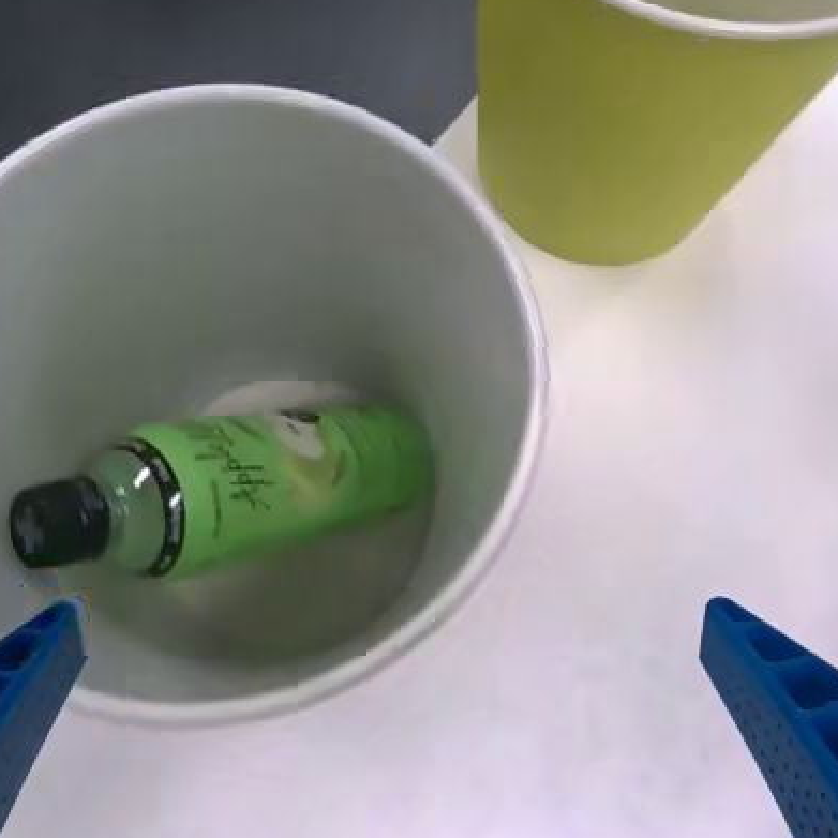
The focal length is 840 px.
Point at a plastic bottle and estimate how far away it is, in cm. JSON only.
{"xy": [243, 491], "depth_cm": 37.1}
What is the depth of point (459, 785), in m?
0.42
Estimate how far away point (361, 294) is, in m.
0.39
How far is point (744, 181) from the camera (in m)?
0.55
